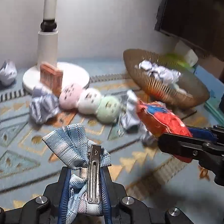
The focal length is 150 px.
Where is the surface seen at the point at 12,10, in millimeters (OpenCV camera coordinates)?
(-217, -258, 247)

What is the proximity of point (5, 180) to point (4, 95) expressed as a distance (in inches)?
7.75

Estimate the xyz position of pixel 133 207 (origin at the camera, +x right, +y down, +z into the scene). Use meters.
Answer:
(0.014, 0.050, 0.069)

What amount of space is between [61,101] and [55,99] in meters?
0.025

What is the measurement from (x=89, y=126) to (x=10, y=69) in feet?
0.707

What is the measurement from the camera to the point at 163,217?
0.065 meters

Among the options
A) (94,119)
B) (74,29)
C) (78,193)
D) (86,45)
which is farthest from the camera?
(86,45)

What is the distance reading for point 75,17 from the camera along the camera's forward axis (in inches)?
14.19

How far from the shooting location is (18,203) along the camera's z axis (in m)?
0.130

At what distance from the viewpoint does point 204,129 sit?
0.153 metres

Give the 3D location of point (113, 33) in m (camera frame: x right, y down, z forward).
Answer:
(0.015, -0.263, 0.466)

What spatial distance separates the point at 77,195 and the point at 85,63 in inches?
16.53

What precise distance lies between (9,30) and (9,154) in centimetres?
30.3

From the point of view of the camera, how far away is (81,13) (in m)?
0.363

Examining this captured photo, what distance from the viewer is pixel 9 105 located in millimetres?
247

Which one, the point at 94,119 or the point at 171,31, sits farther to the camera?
the point at 171,31

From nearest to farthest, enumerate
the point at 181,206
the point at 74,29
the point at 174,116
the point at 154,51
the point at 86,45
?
the point at 174,116, the point at 181,206, the point at 74,29, the point at 86,45, the point at 154,51

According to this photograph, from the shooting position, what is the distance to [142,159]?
234mm

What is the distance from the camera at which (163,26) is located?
41.7 cm

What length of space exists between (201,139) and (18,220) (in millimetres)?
146

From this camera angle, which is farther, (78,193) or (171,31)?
(171,31)

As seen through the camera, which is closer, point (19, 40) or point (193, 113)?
point (19, 40)

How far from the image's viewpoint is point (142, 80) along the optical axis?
1.081 feet
